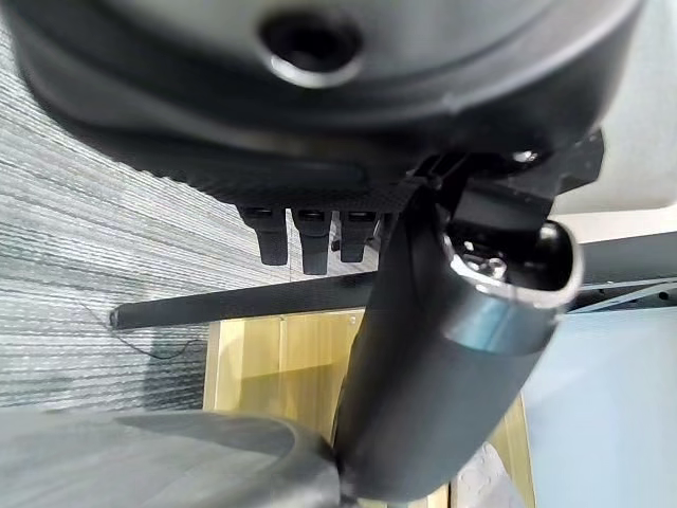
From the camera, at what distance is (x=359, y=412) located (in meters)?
0.084

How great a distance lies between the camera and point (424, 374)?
0.213 ft

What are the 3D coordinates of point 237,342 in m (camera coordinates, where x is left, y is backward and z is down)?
(0.110, -0.302, 0.072)

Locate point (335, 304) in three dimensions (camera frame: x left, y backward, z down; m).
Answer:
(0.013, -0.224, 0.027)

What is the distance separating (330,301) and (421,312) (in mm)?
168

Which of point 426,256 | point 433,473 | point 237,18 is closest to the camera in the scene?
point 237,18

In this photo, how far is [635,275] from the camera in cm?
16.8

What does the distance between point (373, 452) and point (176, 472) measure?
5.1cm

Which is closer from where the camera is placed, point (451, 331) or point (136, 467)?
point (451, 331)

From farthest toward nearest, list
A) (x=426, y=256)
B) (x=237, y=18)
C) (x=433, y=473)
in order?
(x=433, y=473)
(x=426, y=256)
(x=237, y=18)

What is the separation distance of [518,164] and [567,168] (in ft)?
0.049

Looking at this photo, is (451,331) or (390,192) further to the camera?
(390,192)

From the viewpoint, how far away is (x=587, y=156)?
67 mm

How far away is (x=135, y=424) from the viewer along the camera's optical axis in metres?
0.126

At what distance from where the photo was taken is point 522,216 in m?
0.061

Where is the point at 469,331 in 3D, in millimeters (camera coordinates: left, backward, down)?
(-20, -57, 12)

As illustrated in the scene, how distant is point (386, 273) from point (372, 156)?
0.028 meters

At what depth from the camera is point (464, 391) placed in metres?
0.064

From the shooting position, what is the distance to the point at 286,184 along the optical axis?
0.066 metres

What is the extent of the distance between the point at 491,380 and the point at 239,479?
0.208 feet

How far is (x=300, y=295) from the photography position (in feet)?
0.768

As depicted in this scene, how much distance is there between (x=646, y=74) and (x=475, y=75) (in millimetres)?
539

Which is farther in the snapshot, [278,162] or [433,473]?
[433,473]
